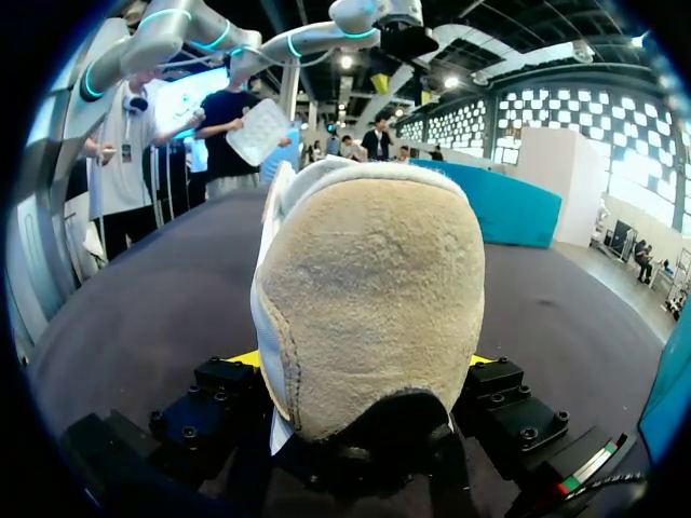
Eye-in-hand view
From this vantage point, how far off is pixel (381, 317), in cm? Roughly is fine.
6 cm.

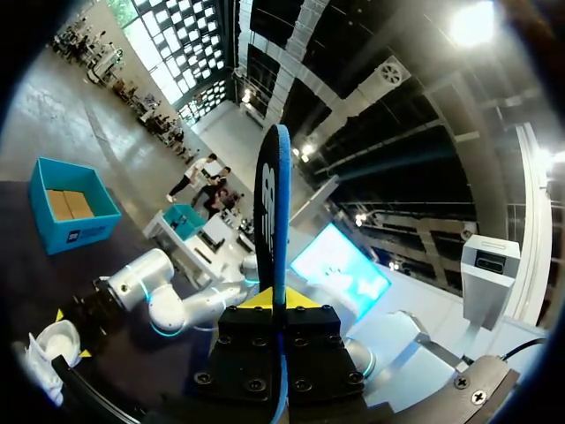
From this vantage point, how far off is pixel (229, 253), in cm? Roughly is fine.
415 cm.

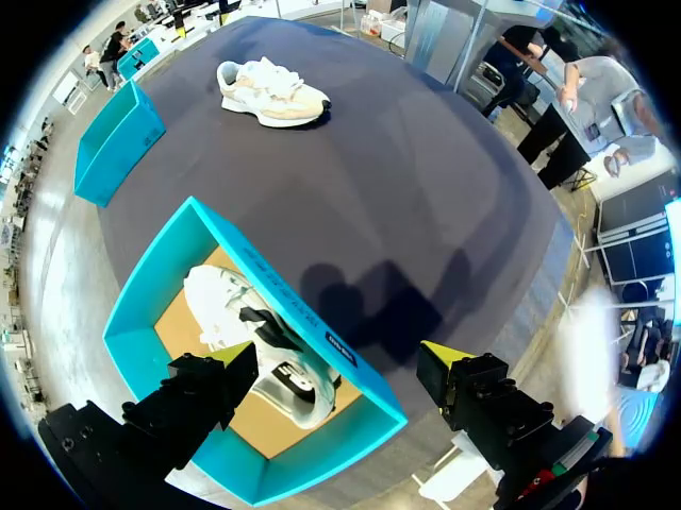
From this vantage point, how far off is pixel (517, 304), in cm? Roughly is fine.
36 cm.

